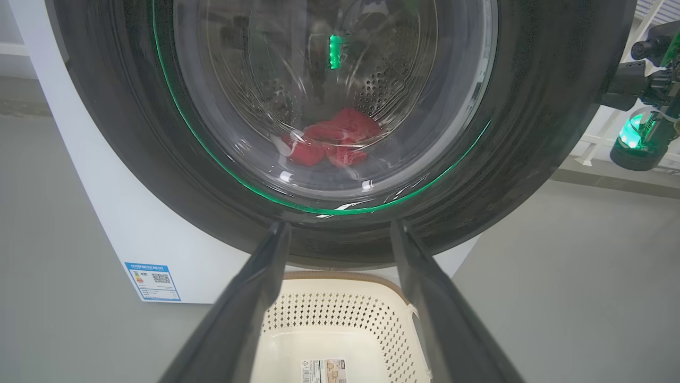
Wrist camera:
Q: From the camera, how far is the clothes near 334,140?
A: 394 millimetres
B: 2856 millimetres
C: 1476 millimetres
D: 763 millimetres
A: A: 394 millimetres
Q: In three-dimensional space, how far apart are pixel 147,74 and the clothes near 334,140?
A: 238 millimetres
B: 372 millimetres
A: A: 238 millimetres
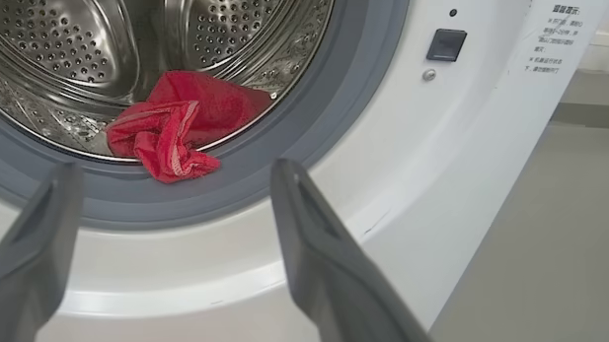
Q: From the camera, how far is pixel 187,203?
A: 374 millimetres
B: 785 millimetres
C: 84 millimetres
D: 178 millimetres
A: A: 374 millimetres
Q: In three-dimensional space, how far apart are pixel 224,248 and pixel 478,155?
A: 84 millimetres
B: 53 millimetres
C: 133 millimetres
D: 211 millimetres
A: D: 211 millimetres
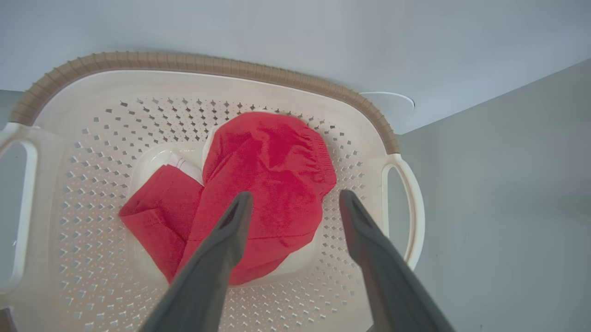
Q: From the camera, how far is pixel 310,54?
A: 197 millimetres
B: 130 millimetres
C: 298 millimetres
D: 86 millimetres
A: A: 197 millimetres
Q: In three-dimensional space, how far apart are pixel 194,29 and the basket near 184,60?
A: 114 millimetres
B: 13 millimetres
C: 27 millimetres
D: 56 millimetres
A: C: 27 millimetres
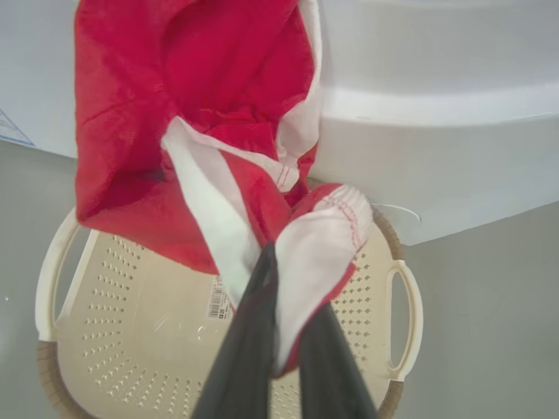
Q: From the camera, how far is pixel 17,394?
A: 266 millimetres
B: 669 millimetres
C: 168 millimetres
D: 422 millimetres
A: A: 266 millimetres
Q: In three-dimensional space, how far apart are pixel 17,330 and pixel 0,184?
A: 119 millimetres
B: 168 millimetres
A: B: 168 millimetres
